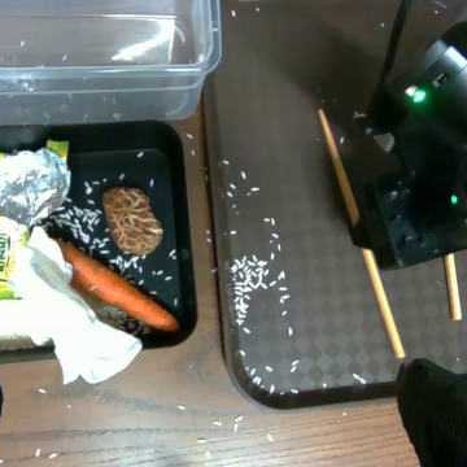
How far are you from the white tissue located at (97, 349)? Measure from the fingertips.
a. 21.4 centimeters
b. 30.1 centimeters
a.
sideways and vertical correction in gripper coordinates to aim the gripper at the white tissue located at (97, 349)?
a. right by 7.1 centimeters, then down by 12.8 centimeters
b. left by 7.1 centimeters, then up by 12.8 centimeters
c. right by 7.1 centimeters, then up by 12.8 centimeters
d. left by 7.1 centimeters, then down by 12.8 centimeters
d.
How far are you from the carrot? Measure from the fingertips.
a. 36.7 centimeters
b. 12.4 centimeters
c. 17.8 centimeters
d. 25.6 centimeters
d.
